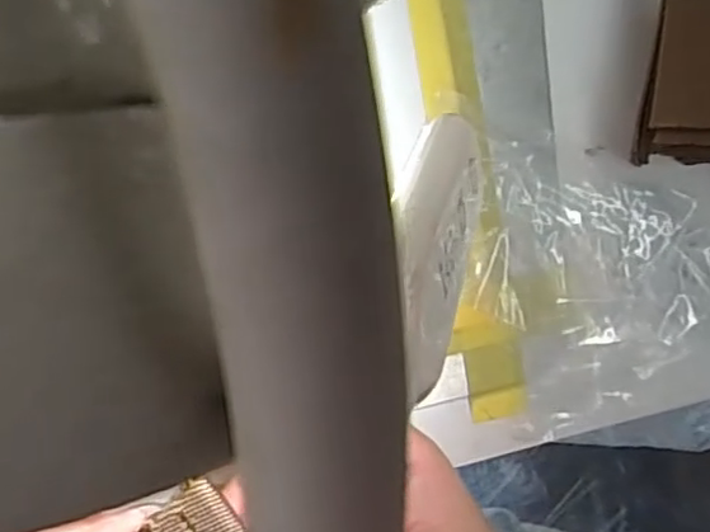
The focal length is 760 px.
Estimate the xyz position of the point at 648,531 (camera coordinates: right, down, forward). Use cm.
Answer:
(14.1, 12.5, 38.5)

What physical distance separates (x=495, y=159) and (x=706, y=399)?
13.2 centimetres

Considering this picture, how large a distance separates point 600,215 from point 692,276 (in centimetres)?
5.0

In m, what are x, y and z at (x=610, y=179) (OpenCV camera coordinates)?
(0.107, -0.036, 0.313)

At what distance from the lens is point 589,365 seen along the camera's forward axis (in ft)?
1.01

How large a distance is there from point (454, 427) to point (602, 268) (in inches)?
3.42

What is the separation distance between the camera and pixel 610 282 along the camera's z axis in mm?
309

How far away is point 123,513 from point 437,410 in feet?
0.43

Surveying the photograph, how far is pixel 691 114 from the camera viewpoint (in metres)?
0.27

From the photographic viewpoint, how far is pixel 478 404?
1.028 feet

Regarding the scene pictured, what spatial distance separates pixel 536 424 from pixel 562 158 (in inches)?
4.27

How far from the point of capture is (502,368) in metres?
0.31

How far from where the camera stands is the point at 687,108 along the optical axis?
10.63 inches

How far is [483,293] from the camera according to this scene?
308mm

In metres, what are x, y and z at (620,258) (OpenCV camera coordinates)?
(0.107, -0.004, 0.305)

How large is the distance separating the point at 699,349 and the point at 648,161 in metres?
0.08

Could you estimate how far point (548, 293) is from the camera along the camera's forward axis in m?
0.30

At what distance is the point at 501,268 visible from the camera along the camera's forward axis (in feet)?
0.99
